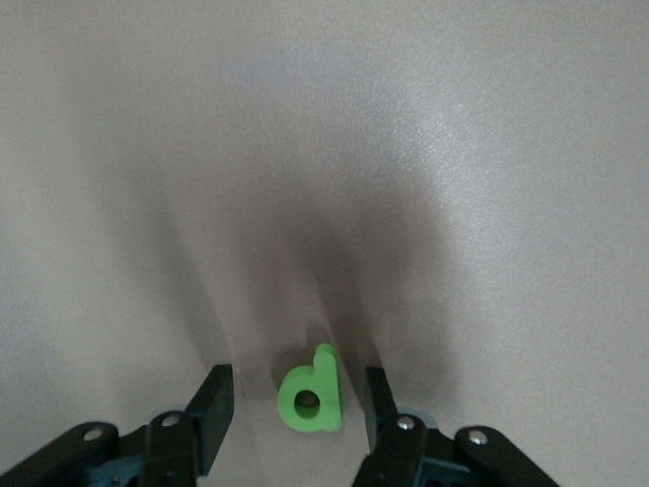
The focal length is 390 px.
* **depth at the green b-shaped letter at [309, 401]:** 15.6 centimeters
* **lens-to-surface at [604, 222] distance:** 13.6 centimeters
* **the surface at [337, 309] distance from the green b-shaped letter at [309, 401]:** 4.0 centimeters
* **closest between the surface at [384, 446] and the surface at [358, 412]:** the surface at [384, 446]
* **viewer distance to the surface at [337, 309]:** 15.0 centimeters
